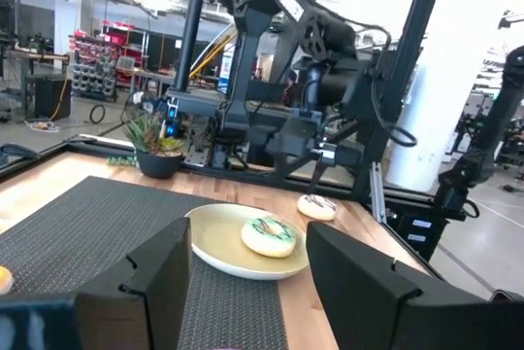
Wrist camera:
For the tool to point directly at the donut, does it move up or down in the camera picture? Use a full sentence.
In the wrist camera frame, the gripper points at the donut by going down.
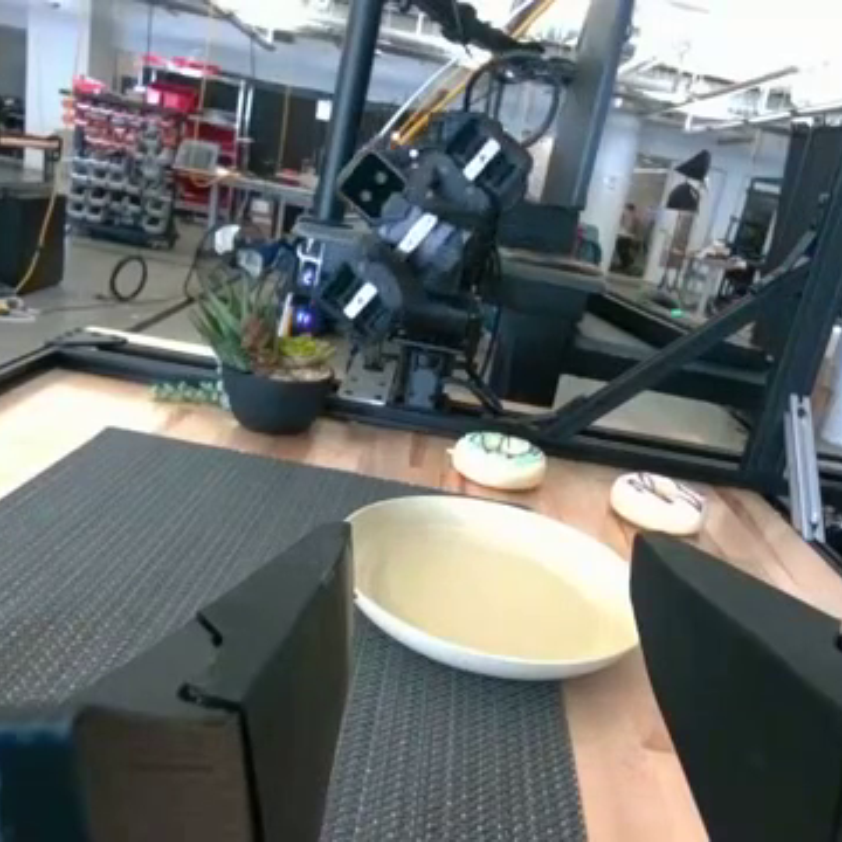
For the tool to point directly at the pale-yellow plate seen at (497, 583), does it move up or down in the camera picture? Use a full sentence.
In the wrist camera frame, the gripper points at the pale-yellow plate seen at (497, 583) by going down.
